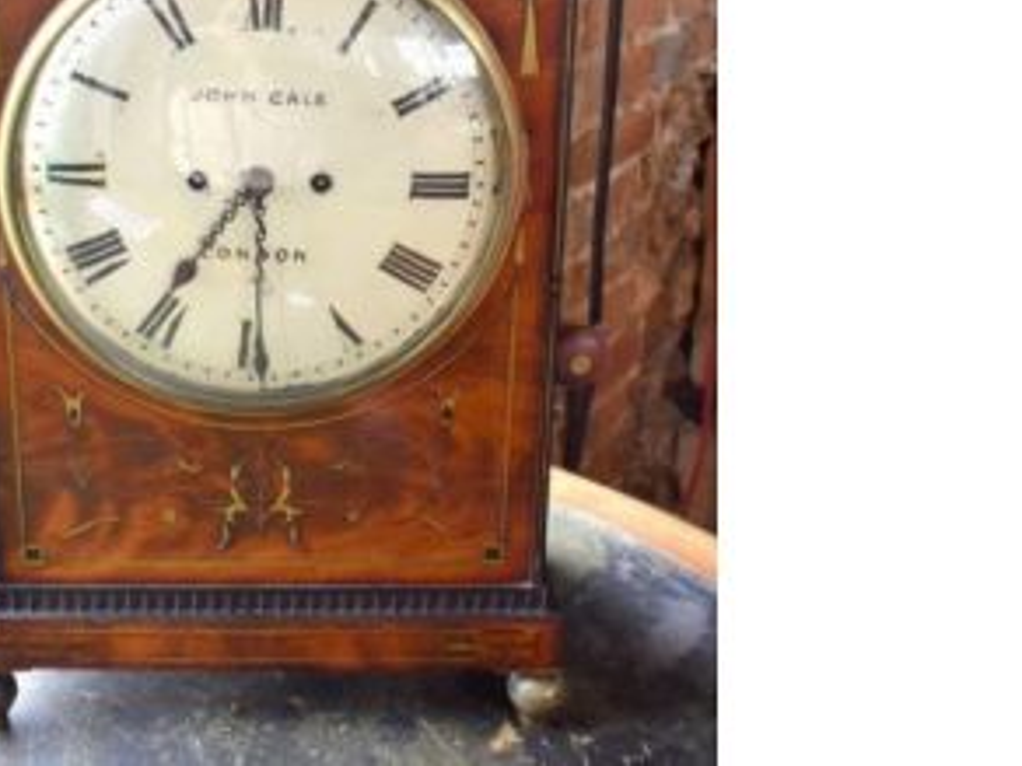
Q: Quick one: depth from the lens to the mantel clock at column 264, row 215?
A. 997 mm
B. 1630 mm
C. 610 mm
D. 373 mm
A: A
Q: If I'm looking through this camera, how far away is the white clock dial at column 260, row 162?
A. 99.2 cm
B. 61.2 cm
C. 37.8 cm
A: A
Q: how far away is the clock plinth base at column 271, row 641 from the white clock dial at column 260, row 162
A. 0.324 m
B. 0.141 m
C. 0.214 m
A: C
